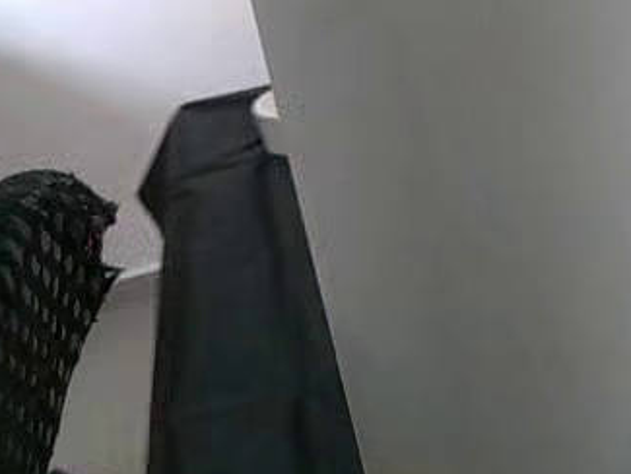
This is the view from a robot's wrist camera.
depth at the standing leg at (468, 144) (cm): 6
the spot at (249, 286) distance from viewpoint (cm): 47
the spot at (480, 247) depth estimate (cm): 6
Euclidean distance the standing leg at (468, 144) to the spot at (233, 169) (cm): 56
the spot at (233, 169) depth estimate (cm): 62
